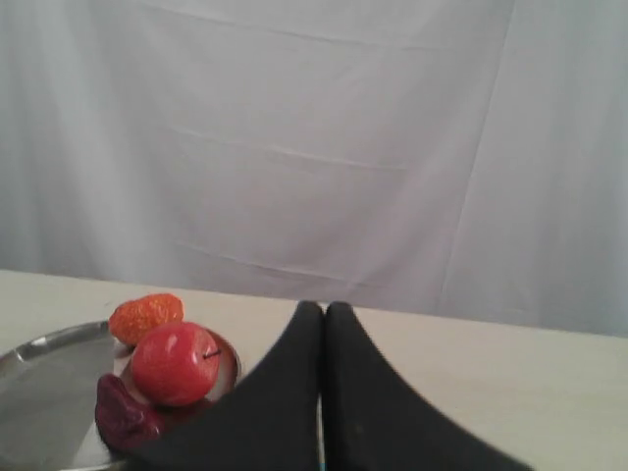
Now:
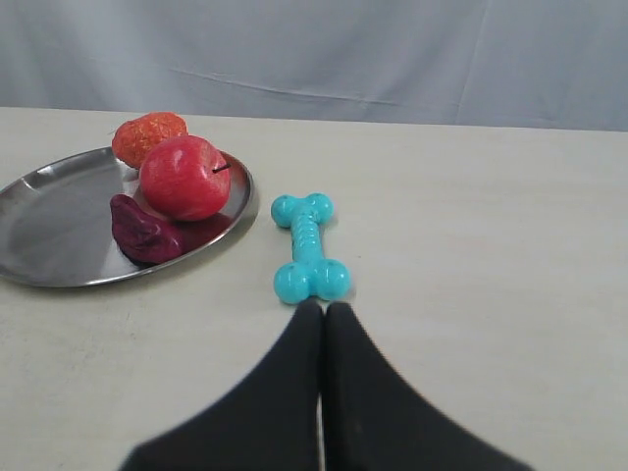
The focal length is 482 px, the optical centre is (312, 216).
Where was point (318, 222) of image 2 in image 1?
hidden
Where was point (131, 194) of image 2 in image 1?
[119, 373]
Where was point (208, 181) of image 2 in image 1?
[198, 367]
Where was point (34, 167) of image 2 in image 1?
[29, 337]
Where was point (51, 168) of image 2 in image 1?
[45, 340]
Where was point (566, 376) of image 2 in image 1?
out of view
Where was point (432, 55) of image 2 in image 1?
[413, 246]
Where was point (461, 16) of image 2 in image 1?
[439, 216]
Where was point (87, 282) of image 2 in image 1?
[60, 469]
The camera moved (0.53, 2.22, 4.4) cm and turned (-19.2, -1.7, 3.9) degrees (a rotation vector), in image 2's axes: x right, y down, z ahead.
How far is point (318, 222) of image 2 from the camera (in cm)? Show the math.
Match in image 1: hidden, so can't triangulate
Estimated depth ≈ 45.8 cm
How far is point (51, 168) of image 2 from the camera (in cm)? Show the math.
Match in image 1: (45, 340)
Lens distortion: small
Corrected for the turn = (45, 340) rotated by (19.2, 1.7, -3.9) degrees = (75, 192)
Disparity in x = 75 − 51 = 24 px
Pixels from centre = 75 − 312 = -237 px
Depth = (focal length × move right − pixels from centre × move ahead) / disparity = (482 × 0.53 − (-237) × 4.4) / 24 = (255.46 − (-1042.8)) / 24 = 1298.26 / 24 = 54.1 cm
